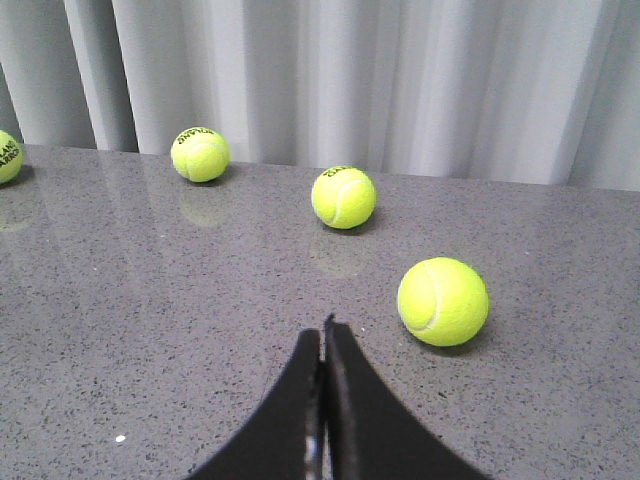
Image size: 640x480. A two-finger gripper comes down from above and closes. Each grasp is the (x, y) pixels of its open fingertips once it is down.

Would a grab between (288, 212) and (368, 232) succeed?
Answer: No

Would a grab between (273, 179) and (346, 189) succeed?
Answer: No

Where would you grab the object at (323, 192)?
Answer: [[308, 191], [376, 209]]

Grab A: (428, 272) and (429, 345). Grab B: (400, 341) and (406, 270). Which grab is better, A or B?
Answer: A

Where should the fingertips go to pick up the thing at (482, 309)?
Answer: [[385, 309], [498, 302]]

